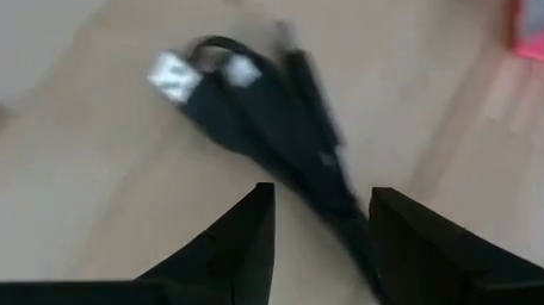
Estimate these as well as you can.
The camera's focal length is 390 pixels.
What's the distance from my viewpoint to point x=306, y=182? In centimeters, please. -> Estimated at 11.8 cm.
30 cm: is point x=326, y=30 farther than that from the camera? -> No.
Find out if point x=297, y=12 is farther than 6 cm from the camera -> Yes.
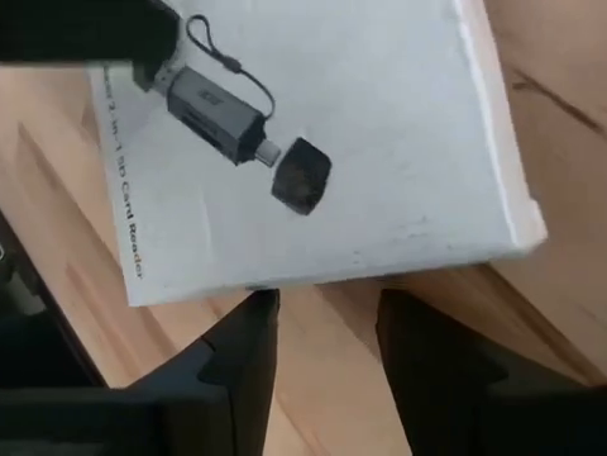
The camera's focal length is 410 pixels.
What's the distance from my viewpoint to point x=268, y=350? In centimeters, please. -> Estimated at 8.6 cm.
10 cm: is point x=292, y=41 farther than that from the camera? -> No.
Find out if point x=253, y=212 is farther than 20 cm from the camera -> No.
